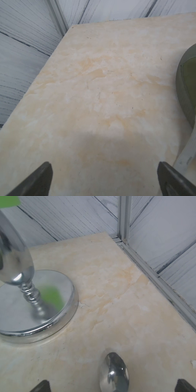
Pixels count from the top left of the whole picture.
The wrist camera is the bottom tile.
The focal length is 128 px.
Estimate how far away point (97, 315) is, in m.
0.220
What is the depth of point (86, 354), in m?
0.182
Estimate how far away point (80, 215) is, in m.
0.378
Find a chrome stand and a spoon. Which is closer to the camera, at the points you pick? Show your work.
Chrome stand: pixel (27, 314), depth ≈ 19.4 cm
Spoon: pixel (114, 377), depth ≈ 14.9 cm
Depths: 14.9 < 19.4
Answer: spoon
